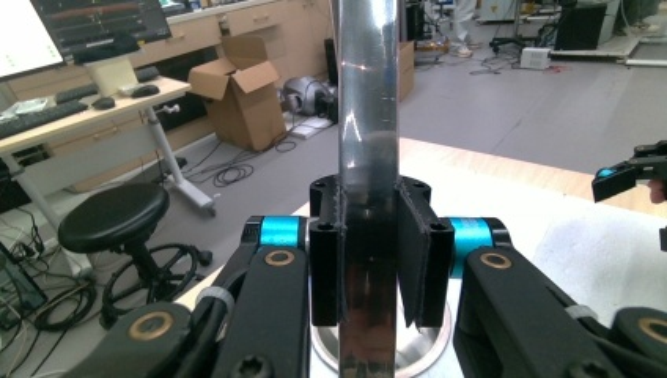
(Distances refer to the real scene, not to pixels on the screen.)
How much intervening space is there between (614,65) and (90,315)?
12.625 ft

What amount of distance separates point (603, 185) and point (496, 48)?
3804 mm

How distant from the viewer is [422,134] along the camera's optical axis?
220.2cm

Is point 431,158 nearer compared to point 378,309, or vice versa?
point 378,309

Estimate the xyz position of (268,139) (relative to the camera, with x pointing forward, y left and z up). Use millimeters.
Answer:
(2250, 431, 328)

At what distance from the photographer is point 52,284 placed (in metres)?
1.399

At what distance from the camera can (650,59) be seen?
8.814 feet

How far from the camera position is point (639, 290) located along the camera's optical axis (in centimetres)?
34.6

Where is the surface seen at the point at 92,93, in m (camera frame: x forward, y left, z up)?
(1.446, 1.032, 0.408)

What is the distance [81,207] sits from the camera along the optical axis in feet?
3.462

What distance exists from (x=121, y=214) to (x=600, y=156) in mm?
2120

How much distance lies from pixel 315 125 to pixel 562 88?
185.5 cm

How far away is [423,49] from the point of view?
12.004 ft

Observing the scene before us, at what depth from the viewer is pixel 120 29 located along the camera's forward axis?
145.3cm

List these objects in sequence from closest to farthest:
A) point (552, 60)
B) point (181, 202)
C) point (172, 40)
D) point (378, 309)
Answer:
point (378, 309) → point (181, 202) → point (172, 40) → point (552, 60)

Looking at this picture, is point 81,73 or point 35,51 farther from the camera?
point 81,73

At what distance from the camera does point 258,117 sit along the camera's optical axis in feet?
7.016
